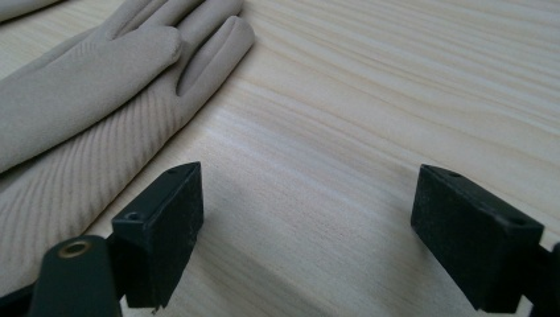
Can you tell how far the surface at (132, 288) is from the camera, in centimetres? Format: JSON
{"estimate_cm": 6.1}

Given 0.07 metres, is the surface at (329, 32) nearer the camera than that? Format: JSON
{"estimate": false}

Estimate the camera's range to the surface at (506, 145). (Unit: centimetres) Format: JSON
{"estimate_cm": 11.8}

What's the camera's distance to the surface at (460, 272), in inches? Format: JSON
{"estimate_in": 2.7}

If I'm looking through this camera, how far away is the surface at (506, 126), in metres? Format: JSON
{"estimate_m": 0.123}

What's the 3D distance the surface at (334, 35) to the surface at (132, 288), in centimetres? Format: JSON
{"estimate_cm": 14.6}

